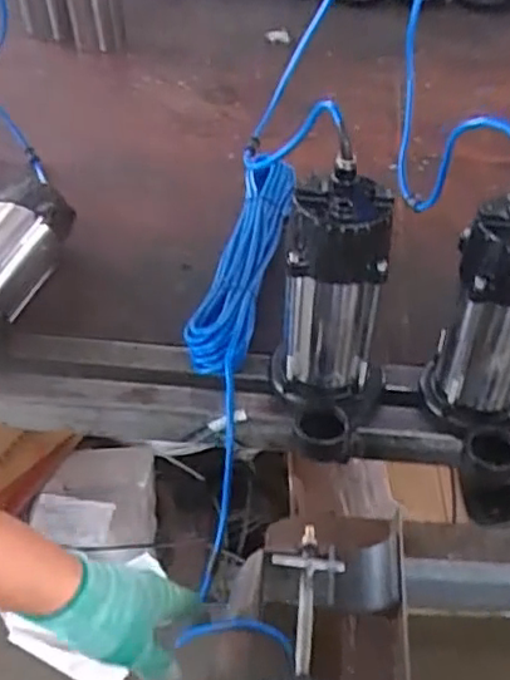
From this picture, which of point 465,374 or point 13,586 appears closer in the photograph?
point 13,586

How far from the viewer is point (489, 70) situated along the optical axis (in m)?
1.172

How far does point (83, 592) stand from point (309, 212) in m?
0.342

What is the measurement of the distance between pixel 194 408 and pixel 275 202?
311mm

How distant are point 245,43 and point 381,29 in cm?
26.7

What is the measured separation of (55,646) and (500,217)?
970 millimetres

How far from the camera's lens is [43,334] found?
828mm

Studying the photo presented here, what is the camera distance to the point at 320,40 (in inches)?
47.34

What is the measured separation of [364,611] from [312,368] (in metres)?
0.238

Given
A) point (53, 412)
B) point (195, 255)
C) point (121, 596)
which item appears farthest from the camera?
point (195, 255)

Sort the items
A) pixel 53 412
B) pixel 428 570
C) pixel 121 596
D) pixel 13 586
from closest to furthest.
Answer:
pixel 13 586 → pixel 121 596 → pixel 428 570 → pixel 53 412

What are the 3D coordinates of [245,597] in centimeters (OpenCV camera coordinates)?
(-0.8, 23.2, 63.6)

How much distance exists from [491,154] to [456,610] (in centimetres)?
66.4

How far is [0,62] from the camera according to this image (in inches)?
47.59

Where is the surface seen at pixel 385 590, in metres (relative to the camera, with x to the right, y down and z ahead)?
(0.110, 0.212, 0.590)

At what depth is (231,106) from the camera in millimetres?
1121

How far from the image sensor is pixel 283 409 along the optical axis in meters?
0.745

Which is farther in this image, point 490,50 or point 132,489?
point 132,489

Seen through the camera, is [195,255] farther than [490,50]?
No

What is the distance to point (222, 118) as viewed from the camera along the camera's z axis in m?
1.119

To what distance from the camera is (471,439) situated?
68.8 cm

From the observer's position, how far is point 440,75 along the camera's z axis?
3.836 ft

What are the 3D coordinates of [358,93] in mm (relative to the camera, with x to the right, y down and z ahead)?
(161, -376, 1121)
